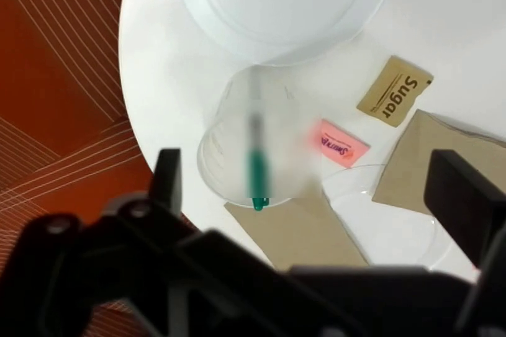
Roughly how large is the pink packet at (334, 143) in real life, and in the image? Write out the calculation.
Real size ~ 5.0 cm
Endpoints: (320, 135), (358, 158)
Size in the image = sqrt((358 - 320)**2 + (158 - 135)**2) = 44 px
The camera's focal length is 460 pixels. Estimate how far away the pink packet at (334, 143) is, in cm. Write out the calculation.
Depth = focal length * real size / size in the image = 460 * 5.0 / 44 = 52.3 cm
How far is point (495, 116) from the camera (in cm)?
44.9
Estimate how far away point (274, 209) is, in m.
0.534
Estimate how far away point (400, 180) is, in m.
0.491
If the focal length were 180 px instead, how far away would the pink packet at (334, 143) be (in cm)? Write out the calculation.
Depth = focal length * real size / size in the image = 180 * 5.0 / 44 = 20.5 cm
